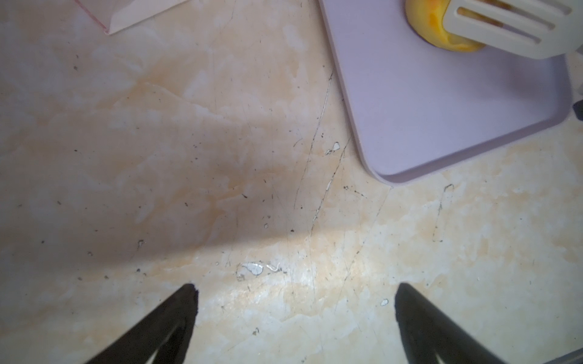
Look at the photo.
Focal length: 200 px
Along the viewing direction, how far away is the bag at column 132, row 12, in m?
0.142

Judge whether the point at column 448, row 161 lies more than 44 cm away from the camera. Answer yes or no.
No.

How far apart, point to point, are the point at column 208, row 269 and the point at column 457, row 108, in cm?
27.0

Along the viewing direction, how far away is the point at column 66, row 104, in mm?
140

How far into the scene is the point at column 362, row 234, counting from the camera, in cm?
18.7

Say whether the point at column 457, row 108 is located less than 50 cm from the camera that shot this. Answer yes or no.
Yes.

